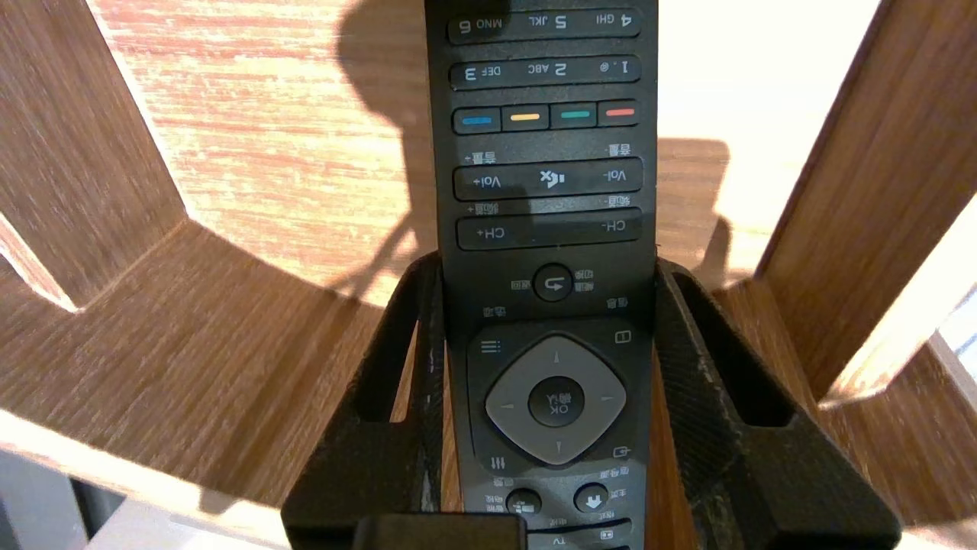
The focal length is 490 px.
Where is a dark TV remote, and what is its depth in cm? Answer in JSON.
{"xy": [544, 66], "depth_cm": 9.7}
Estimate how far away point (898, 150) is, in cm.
12.0
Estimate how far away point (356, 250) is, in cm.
21.8
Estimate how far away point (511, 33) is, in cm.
9.6
